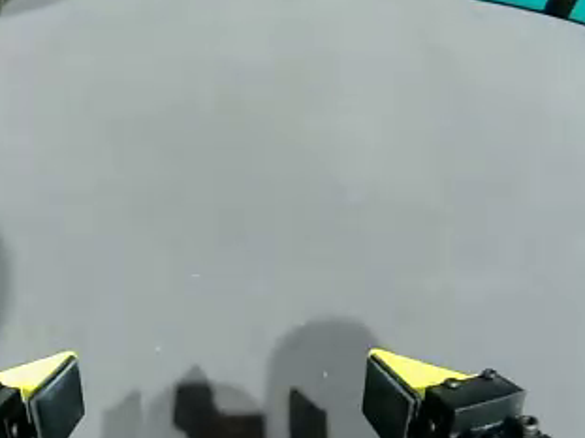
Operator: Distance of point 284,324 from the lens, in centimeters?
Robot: Its depth is about 23.0 cm.
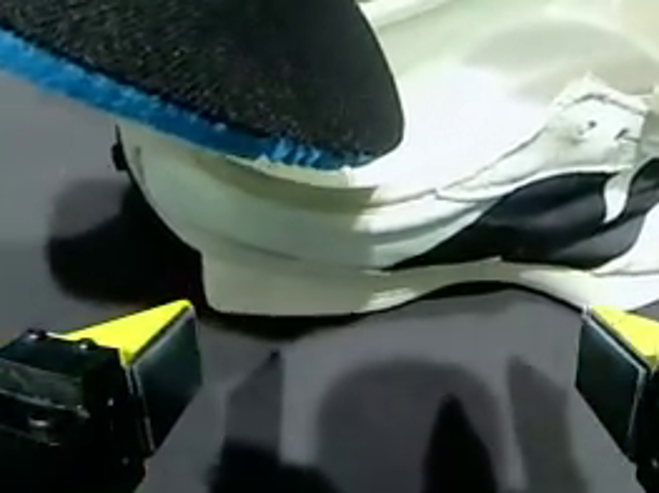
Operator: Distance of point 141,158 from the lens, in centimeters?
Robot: Its depth is about 14.2 cm.
